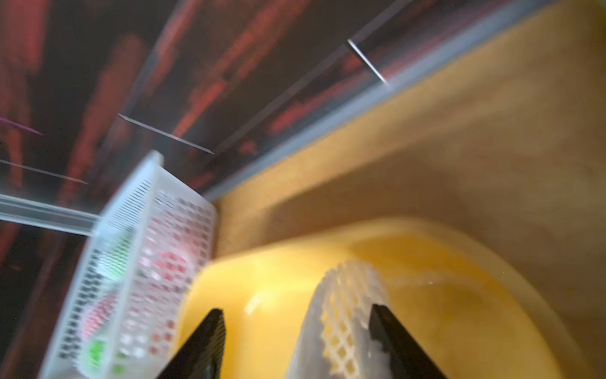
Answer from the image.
### Would you say the spot at 138,365 sits under 0.5 metres away from the camera?
(A) No
(B) Yes
(B) Yes

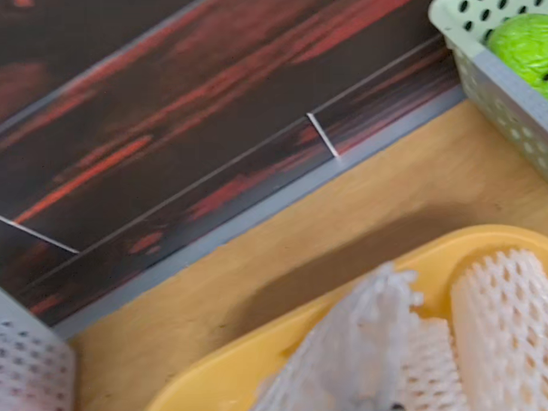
### Would you say the spot at 510,240 sits under 0.3 metres away from the camera?
(A) No
(B) Yes
(B) Yes

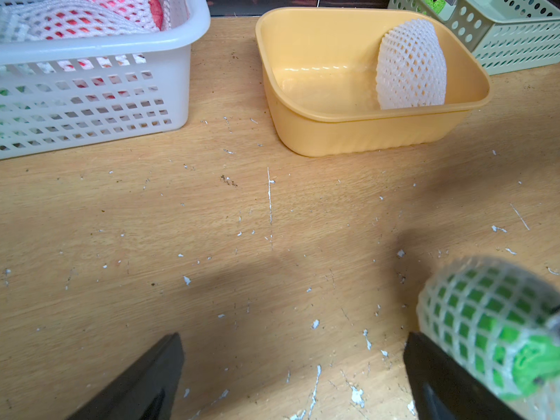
### Would you say the spot at 100,296 sits under 0.1 metres away from the camera?
(A) No
(B) Yes
(A) No

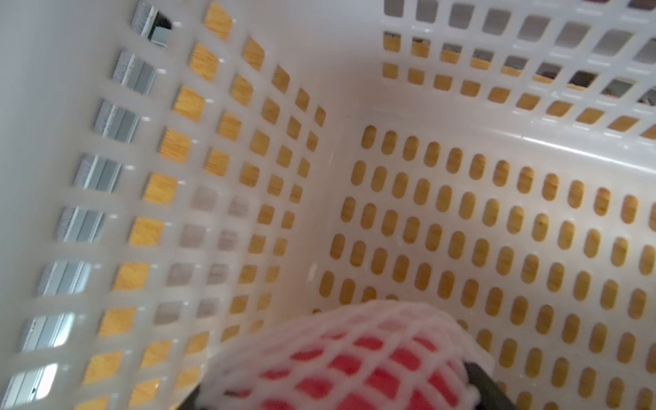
### Would you say the spot at 289,80 sits under 0.046 metres away from the camera?
(A) No
(B) Yes
(A) No

